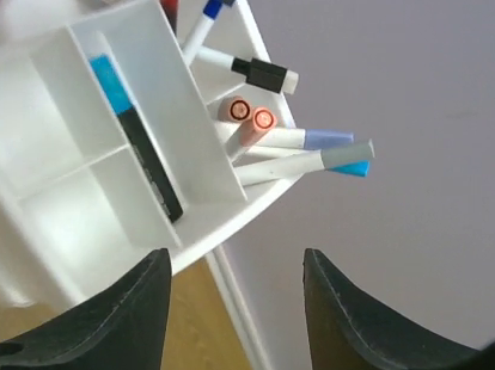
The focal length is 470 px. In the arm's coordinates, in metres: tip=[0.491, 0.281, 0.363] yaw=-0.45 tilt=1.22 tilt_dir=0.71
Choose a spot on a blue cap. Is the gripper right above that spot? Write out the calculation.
Blue cap: at (360, 168)
Going straight down, the gripper lands at: (20, 269)
Gap right in the picture ≈ 0.148 m
Gap up in the picture ≈ 0.060 m
Picture right, in the arm's axes = (cos(yaw), sin(yaw)) = (cos(-0.45), sin(-0.45)) = (0.900, -0.435)
Picture up, in the arm's axes = (-sin(yaw), cos(yaw)) = (0.435, 0.900)
Move = gap right × picture right + gap up × picture up = 0.148 × (0.900, -0.435) + 0.060 × (0.435, 0.900) = (0.159, -0.010) m
Target = tip + move = (0.491, 0.281) + (0.159, -0.010) = (0.650, 0.271) m
Length of the move = √(0.159² + (-0.010)²) = 0.159 m
Lined up (within 0.02 m)? 0.159 ≥ 0.02, so no
